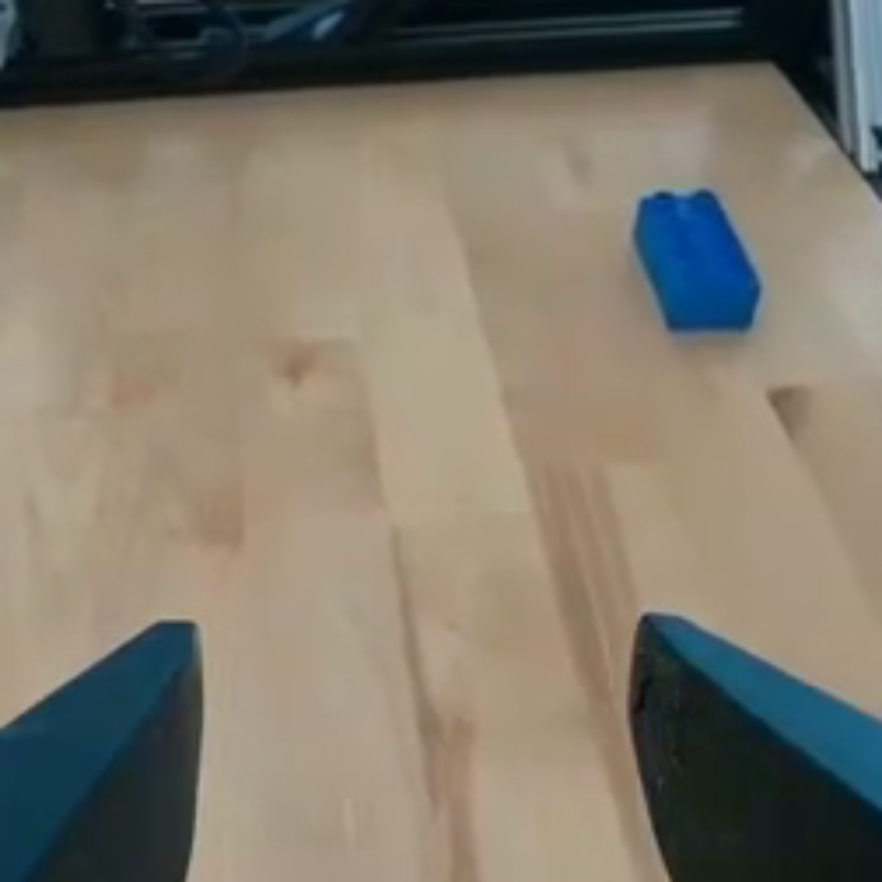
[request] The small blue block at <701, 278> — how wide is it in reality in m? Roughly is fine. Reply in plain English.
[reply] The real width of the small blue block at <701, 278> is roughly 0.04 metres.
